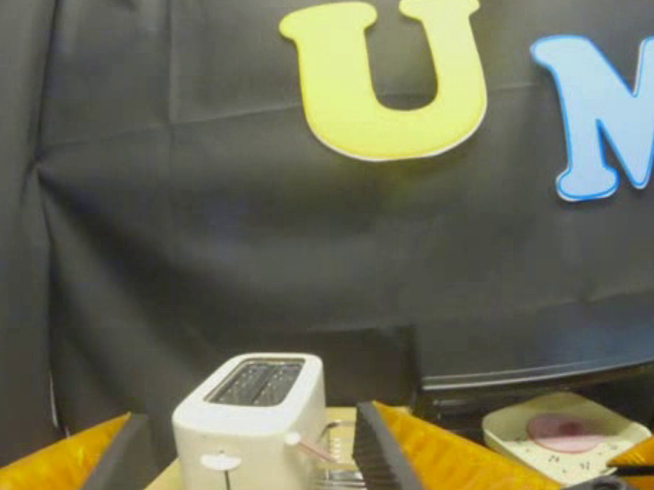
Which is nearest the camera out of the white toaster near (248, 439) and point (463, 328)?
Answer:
The white toaster near (248, 439).
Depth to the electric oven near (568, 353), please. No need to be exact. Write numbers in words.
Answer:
Four hundred fifteen millimetres.
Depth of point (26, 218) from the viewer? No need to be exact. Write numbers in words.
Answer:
Seven hundred nine millimetres.
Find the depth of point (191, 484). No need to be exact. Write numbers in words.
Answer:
Four hundred eighteen millimetres.
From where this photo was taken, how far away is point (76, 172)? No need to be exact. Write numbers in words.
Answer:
Seven hundred fifty-nine millimetres.
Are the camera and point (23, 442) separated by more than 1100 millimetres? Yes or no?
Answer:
No.
